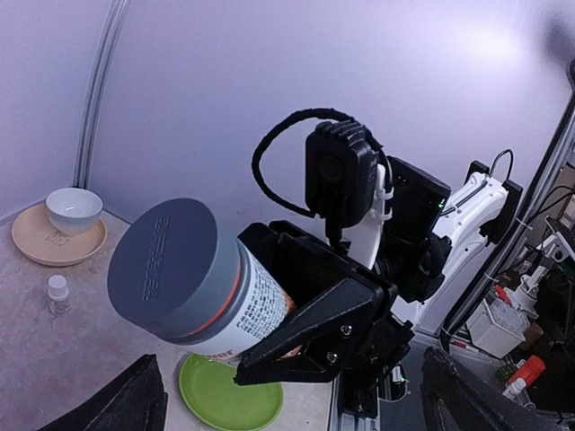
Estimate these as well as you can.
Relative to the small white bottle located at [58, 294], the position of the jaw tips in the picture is lower.
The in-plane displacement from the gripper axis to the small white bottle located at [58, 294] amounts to 32.9 centimetres left and 17.3 centimetres down.
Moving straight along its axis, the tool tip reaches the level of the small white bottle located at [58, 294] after 21.6 centimetres.
